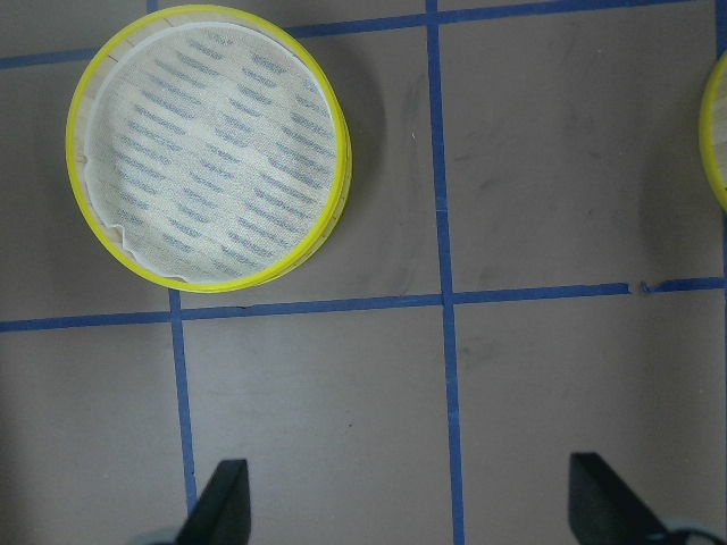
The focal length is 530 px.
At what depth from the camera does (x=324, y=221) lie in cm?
39.9

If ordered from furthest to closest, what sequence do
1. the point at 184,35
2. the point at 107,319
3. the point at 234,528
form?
the point at 107,319
the point at 184,35
the point at 234,528

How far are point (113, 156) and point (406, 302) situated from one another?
0.27m

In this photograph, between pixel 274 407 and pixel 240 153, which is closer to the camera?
pixel 240 153

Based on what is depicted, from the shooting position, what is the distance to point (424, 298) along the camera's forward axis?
1.512 ft

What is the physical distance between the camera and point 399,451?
473 mm

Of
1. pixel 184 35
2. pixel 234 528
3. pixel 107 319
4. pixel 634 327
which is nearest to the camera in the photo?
pixel 234 528

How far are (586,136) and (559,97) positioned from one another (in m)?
0.04

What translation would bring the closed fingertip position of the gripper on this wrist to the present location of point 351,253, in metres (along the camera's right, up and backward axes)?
(-0.027, 0.074, -0.302)

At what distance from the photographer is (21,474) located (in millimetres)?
499

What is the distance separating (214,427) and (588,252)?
369mm

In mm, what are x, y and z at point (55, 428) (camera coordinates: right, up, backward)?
(-298, -151, -493)

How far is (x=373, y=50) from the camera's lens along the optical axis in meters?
0.45

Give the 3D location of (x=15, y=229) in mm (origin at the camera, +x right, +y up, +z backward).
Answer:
(-326, 36, -480)

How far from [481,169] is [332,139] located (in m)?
0.13

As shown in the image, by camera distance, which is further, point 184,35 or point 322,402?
point 322,402

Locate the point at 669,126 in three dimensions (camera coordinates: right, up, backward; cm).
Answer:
(25.0, 11.9, -43.7)

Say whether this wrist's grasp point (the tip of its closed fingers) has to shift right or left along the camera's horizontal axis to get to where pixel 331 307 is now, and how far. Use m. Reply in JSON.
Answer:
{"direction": "left", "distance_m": 0.046}

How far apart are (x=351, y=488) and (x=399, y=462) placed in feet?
0.17

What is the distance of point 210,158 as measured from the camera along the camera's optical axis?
0.43 meters

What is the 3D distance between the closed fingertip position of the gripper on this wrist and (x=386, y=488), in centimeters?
34.6

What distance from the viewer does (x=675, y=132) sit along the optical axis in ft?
1.43

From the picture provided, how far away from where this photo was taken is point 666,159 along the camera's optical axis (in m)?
0.44

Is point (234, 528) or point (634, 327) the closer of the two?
point (234, 528)

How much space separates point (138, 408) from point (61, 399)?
74mm

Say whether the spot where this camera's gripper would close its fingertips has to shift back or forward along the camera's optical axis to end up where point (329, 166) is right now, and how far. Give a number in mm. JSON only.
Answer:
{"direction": "forward", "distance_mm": 267}

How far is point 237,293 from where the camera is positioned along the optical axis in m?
0.47
